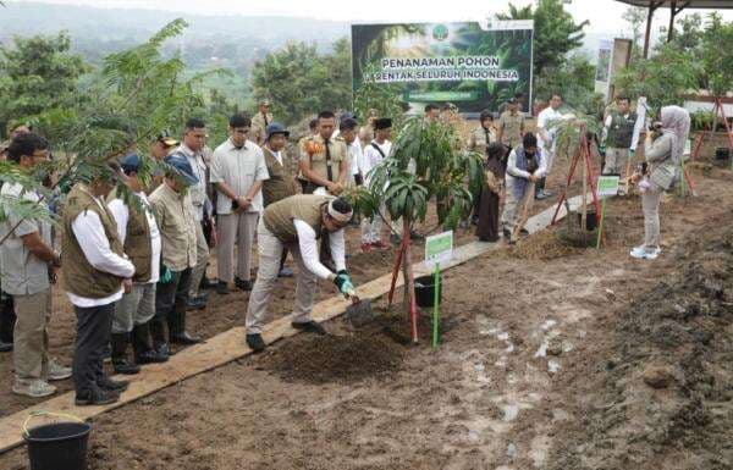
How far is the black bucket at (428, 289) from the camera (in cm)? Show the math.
Opposite edges: (428, 275), (428, 308)
Real size ≈ 32.3 cm
Size in the image = 308 - 275 = 33 px
Focal length ≈ 780 px
Distance from the camera = focal length × real size / size in the image = 780 × 32.3 / 33 = 763.5 cm
